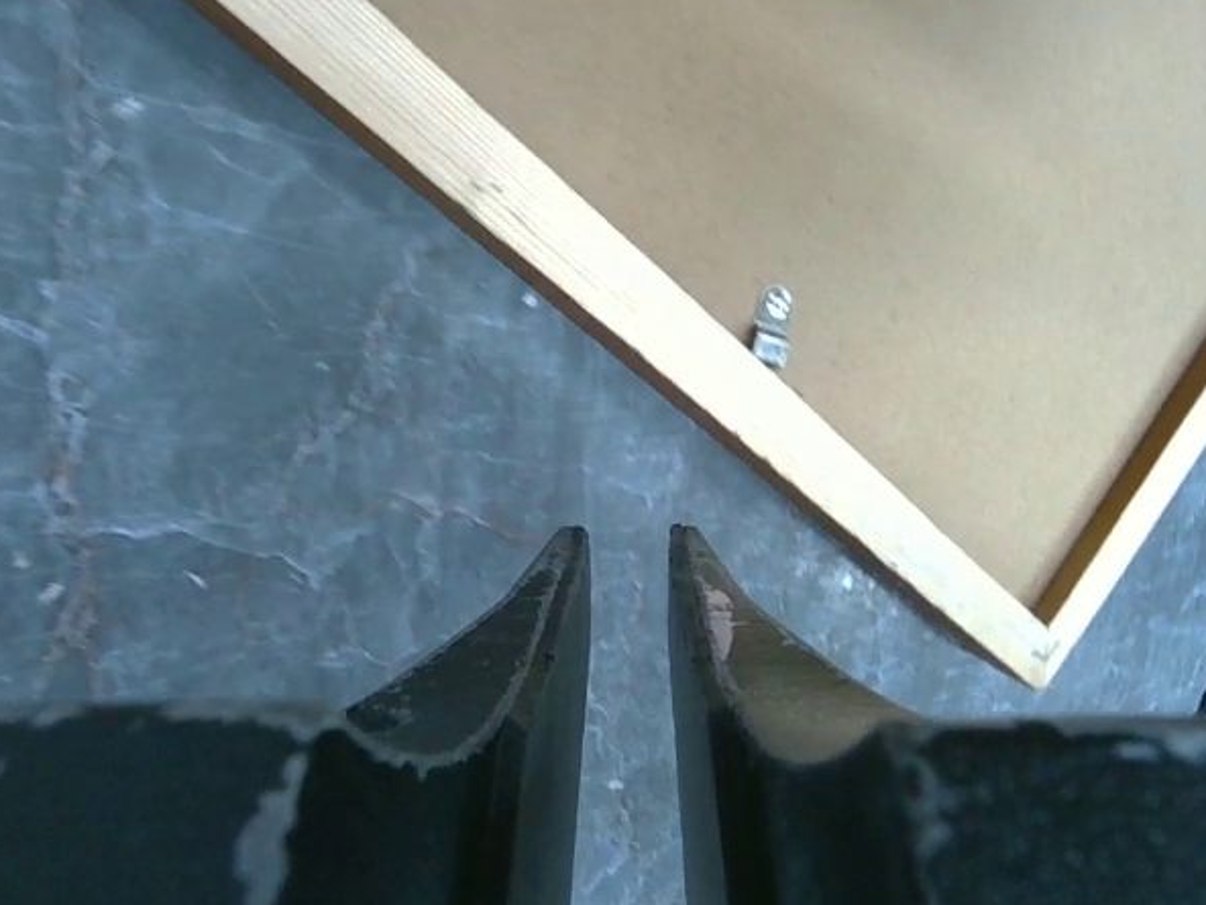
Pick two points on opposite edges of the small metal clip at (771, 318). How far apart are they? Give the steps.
True size: about 1.6 cm
Edge pixels: (769, 365), (774, 286)
Size in pixels = sqrt((774 - 769)^2 + (365 - 286)^2) = 79 px
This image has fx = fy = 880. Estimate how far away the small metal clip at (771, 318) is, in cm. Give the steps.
Depth = focal length * true size / size in pixels = 880 * 1.6 / 79 = 17.8 cm
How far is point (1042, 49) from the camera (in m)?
0.199
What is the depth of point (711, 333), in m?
0.167
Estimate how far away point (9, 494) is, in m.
0.140
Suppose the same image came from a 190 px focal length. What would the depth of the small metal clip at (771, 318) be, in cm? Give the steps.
Depth = focal length * true size / size in pixels = 190 * 1.6 / 79 = 3.8 cm
